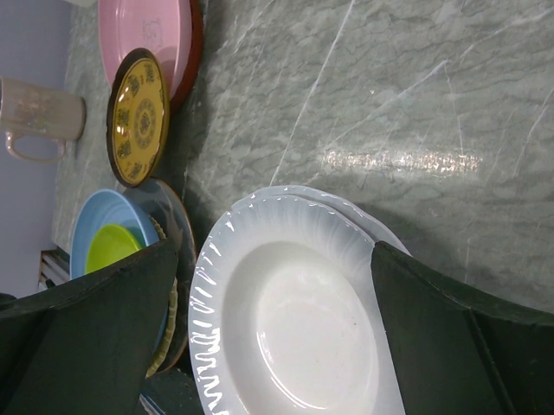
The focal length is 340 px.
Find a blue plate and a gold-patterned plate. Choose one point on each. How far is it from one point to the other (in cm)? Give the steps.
Blue plate: at (106, 207), depth: about 38.9 cm
Gold-patterned plate: at (137, 120), depth: about 39.6 cm
Gap in the image plane: about 10.6 cm
Depth gap = 39.6 - 38.9 = 0.7 cm
Distance = sqrt(gap in the image plane^2 + depth gap^2) = sqrt(10.6^2 + 0.7^2) = 10.6 cm
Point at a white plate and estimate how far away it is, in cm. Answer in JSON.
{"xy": [287, 333], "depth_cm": 24.2}
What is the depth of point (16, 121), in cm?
53.6
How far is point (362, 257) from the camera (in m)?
0.177
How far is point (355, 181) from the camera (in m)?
0.229
